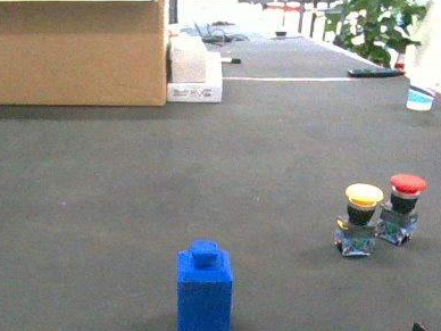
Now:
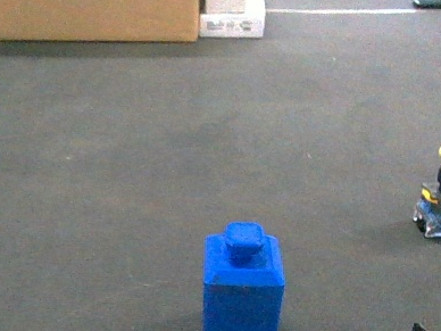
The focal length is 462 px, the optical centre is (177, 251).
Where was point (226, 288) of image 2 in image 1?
[192, 284]
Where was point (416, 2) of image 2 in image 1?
[350, 72]
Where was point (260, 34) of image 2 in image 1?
[219, 99]
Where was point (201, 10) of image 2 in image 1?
[168, 80]
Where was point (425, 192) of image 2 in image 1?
[339, 222]
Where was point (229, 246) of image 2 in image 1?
[193, 256]
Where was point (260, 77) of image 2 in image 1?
[219, 136]
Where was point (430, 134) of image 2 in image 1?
[353, 180]
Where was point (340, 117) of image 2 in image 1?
[283, 168]
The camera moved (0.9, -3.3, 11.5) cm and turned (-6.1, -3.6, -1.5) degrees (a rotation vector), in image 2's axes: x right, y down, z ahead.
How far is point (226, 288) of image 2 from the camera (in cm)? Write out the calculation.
Same point in image 1: (192, 284)
Lens distortion: small
Without the rotation = (192, 284) rotated by (6.1, 3.6, 1.5) degrees = (221, 236)
Shift in y = 236 - 288 = -52 px
Pixels from centre = 236 - 251 = -15 px
Depth = (focal length * move down - pixels from centre * move ahead) / shift = (462 * (-3.3) - (-15) * 11.5) / (-52) = (-1524.6 - (-172.5)) / (-52) = -1352.1 / (-52) = 26.0 cm
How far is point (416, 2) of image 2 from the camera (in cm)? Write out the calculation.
Same point in image 1: (350, 72)
Lens distortion: small
Without the rotation = (350, 72) rotated by (6.1, 3.6, 1.5) degrees = (399, 12)
Shift in x = 399 - 416 = -17 px
Pixels from centre = 399 - 177 = 222 px
Depth = (focal length * move right - pixels from centre * move ahead) / shift = (462 * 0.9 - 222 * 11.5) / (-17) = (415.8 - 2553) / (-17) = -2137.2 / (-17) = 125.7 cm
